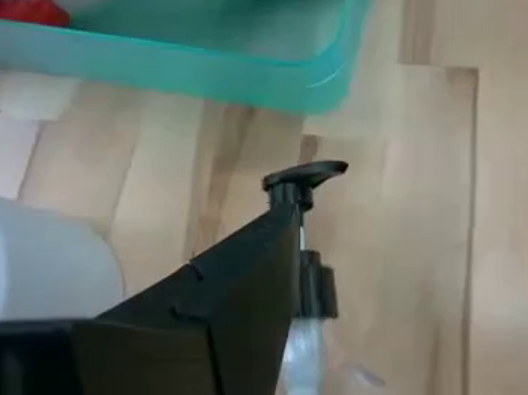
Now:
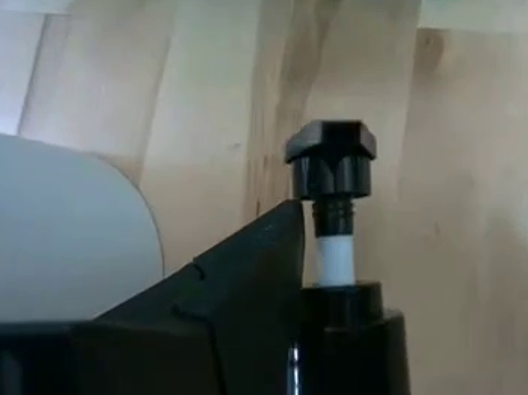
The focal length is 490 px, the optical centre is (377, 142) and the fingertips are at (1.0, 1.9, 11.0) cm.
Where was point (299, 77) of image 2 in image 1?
[224, 165]
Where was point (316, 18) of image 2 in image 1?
[237, 126]
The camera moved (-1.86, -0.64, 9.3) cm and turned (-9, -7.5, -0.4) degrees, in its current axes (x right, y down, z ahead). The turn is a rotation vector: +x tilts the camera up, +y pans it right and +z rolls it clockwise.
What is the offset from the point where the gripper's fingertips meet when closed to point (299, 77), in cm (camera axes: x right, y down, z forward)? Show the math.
Match in image 1: (224, 165)
Lens distortion: small, but there's too little parallax to triangulate reliably
Estimated depth ≈ 16.4 cm
Right of the camera = (x - centre x) × depth / focal length = (299 - 377) × 16.4 / 490 = -2.6 cm
Down from the camera = (y - centre y) × depth / focal length = (77 - 142) × 16.4 / 490 = -2.2 cm
Offset = (right, down, depth) - fingertips = (-2.6, -2.2, 16.4) - (1.0, 1.9, 11.0) = (-3.6, -4.1, 5.4) cm
Between the fingers? no
